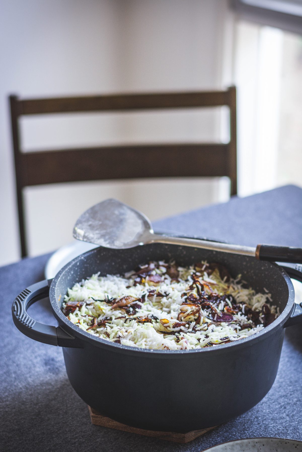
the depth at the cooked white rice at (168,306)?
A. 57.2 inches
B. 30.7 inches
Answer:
B
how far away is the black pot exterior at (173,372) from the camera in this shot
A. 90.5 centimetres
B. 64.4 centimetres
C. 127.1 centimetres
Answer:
B
